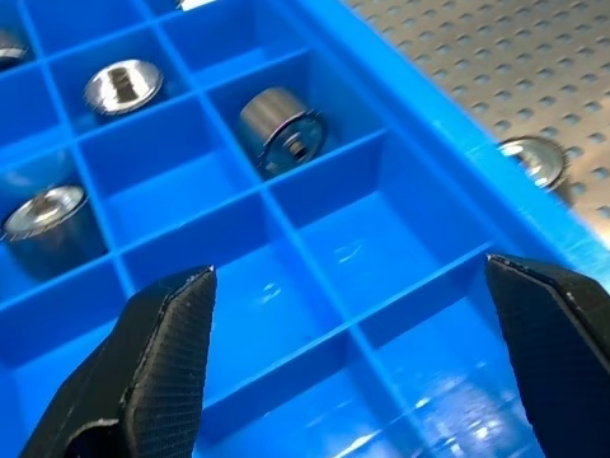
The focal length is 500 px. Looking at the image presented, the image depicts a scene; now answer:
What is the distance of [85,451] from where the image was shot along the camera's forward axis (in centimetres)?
6.1

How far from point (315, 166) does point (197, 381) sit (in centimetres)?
9.7

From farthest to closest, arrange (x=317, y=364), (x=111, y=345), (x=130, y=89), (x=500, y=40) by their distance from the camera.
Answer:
(x=500, y=40) > (x=130, y=89) > (x=317, y=364) > (x=111, y=345)

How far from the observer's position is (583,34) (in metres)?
0.297

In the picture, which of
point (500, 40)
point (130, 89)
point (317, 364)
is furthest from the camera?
point (500, 40)

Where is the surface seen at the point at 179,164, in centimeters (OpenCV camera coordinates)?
(-5.3, -2.7, 21.1)

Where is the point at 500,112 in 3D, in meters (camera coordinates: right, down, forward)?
(0.101, -0.060, 0.256)

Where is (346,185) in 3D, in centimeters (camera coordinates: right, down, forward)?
(1.5, -1.6, 18.8)

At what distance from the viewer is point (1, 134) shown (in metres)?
0.213

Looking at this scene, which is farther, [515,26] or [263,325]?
[515,26]

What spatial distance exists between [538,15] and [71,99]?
27.8cm

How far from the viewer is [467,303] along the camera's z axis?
17.6 centimetres

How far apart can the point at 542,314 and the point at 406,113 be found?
9.4 cm

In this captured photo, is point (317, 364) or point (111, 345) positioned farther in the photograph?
point (317, 364)

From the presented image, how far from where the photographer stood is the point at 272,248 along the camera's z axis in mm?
190

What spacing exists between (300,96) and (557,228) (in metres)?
0.124

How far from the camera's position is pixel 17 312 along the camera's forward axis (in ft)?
0.491

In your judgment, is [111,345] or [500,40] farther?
[500,40]

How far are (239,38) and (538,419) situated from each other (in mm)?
208

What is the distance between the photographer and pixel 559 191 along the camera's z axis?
0.741ft

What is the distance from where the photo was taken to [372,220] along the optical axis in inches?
7.74

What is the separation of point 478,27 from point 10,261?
0.281 metres

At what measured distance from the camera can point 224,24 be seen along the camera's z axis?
0.227m
